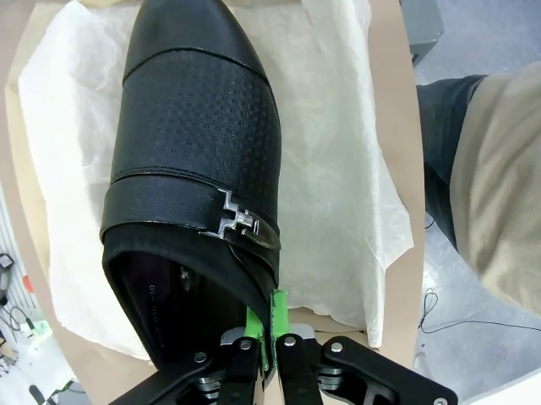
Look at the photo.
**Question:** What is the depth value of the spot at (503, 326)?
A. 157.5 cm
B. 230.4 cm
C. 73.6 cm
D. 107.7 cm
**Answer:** D

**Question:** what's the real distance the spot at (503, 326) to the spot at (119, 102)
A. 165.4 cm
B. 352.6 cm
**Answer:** A

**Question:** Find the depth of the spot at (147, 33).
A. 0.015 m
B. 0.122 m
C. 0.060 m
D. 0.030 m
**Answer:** B

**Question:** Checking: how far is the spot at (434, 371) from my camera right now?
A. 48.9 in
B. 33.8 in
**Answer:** A

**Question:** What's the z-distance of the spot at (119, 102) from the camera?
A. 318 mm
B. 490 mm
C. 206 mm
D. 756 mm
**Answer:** C

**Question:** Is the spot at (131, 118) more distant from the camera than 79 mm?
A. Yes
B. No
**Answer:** A

